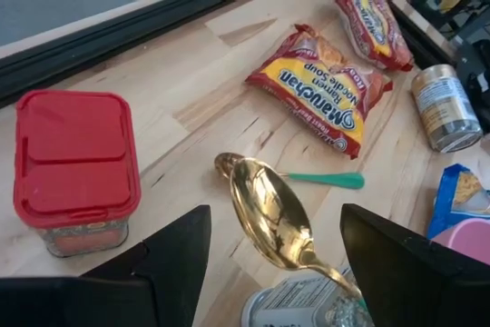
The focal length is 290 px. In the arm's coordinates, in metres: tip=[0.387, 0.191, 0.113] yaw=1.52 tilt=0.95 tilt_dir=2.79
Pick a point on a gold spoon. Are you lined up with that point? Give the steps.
Gold spoon: pixel (274, 222)
Going straight down, the gripper lands at: (269, 226)
Gap right in the image ≈ 0.003 m
Gap up in the image ≈ 0.001 m
Image right, in the arm's axes = (cos(yaw), sin(yaw)) = (cos(1.52), sin(1.52)) = (0.051, 0.999)
Image up, in the arm's axes = (-sin(yaw), cos(yaw)) = (-0.999, 0.051)
Move = gap right × image right + gap up × image up = 0.003 × (0.051, 0.999) + 0.001 × (-0.999, 0.051) = (-0.001, 0.003) m
Goal = tip + move = (0.387, 0.191) + (-0.001, 0.003) = (0.386, 0.194) m
Length of the move = √((-0.001)² + 0.003²) = 0.003 m
Lined up (within 0.02 m)? 0.003 < 0.02, so yes
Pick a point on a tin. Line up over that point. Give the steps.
Tin: pixel (298, 304)
Going straight down, the gripper lands at: (269, 226)
Gap right in the image ≈ 0.037 m
Gap up in the image ≈ -0.023 m
Image right, in the arm's axes = (cos(yaw), sin(yaw)) = (cos(1.52), sin(1.52)) = (0.051, 0.999)
Image up, in the arm's axes = (-sin(yaw), cos(yaw)) = (-0.999, 0.051)
Move = gap right × image right + gap up × image up = 0.037 × (0.051, 0.999) + (-0.023) × (-0.999, 0.051) = (0.025, 0.036) m
Goal = tip + move = (0.387, 0.191) + (0.025, 0.036) = (0.412, 0.227) m
Length of the move = √(0.025² + 0.036²) = 0.044 m
Already lined up (within 0.02 m)? 0.044 ≥ 0.02, so no
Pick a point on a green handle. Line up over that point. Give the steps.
Green handle: pixel (323, 180)
Going straight down, the gripper lands at: (269, 226)
Gap right in the image ≈ 0.115 m
Gap up in the image ≈ 0.100 m
Image right, in the arm's axes = (cos(yaw), sin(yaw)) = (cos(1.52), sin(1.52)) = (0.051, 0.999)
Image up, in the arm's axes = (-sin(yaw), cos(yaw)) = (-0.999, 0.051)
Move = gap right × image right + gap up × image up = 0.115 × (0.051, 0.999) + 0.100 × (-0.999, 0.051) = (-0.094, 0.120) m
Goal = tip + move = (0.387, 0.191) + (-0.094, 0.120) = (0.293, 0.311) m
Length of the move = √((-0.094)² + 0.120²) = 0.152 m
Already lined up (within 0.02 m)? 0.152 ≥ 0.02, so no
